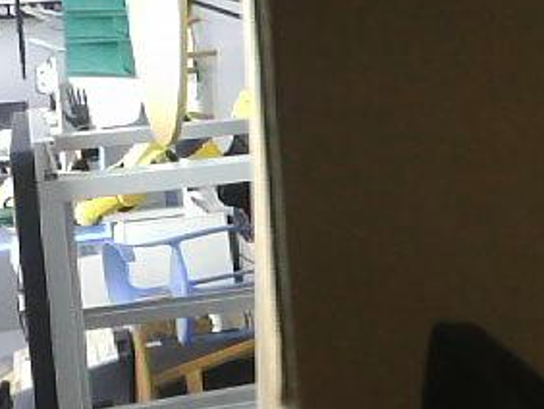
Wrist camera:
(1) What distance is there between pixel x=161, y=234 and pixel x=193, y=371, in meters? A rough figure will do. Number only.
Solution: 0.7
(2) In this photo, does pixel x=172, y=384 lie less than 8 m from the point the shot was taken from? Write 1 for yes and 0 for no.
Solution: 1
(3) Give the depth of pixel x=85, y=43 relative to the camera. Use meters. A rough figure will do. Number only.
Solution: 3.2
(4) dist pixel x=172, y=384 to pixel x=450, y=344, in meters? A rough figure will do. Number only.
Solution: 4.6
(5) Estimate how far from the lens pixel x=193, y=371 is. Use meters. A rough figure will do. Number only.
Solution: 4.7
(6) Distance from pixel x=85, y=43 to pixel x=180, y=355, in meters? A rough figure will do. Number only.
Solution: 2.1
